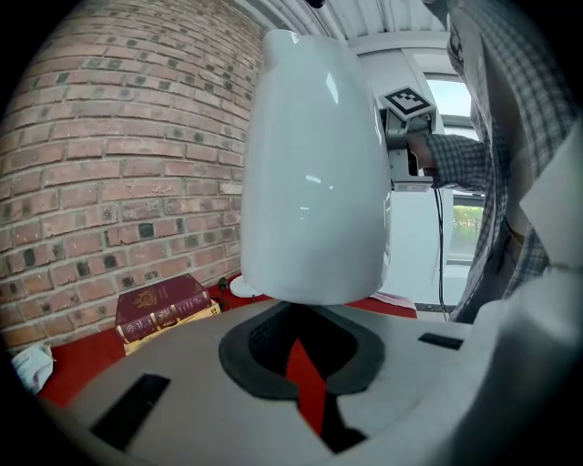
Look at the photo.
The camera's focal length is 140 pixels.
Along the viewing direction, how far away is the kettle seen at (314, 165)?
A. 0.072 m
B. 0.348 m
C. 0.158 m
A
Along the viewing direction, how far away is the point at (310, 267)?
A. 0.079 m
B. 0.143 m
A
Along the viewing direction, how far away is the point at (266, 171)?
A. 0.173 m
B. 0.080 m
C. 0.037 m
B
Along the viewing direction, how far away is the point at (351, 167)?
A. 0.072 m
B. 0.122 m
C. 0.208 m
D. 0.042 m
A
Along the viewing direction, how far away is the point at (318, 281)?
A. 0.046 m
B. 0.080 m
B
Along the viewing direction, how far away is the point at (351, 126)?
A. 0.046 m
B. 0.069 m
B
